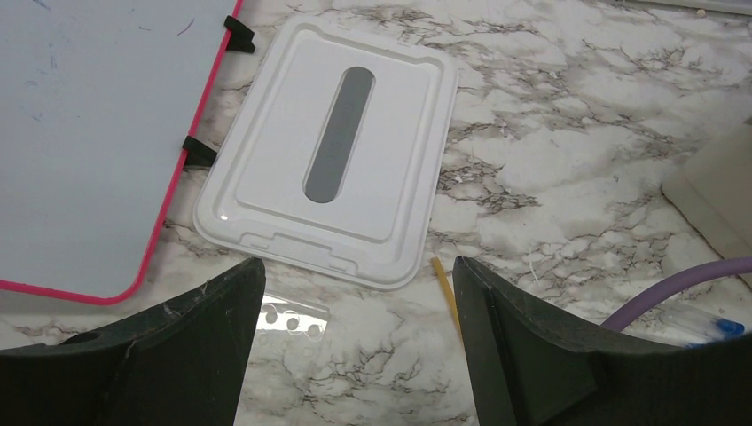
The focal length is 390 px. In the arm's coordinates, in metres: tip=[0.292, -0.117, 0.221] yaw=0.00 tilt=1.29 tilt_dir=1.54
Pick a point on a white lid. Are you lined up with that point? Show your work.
White lid: pixel (319, 190)
Where the gripper would land if it went straight down: (343, 333)
Gap right in the picture ≈ -0.027 m
Gap up in the picture ≈ 0.129 m
Picture right, in the arm's axes = (cos(yaw), sin(yaw)) = (cos(0.00), sin(0.00)) = (1.000, 0.000)
Picture up, in the arm's axes = (-sin(yaw), cos(yaw)) = (0.000, 1.000)
Move = gap right × picture right + gap up × picture up = -0.027 × (1.000, 0.000) + 0.129 × (0.000, 1.000) = (-0.027, 0.129) m
New position = tip + move = (0.292, -0.117) + (-0.027, 0.129) = (0.265, 0.012) m
Length of the move = √((-0.027)² + 0.129²) = 0.132 m
Lined up (within 0.02 m)? 0.132 ≥ 0.02, so no
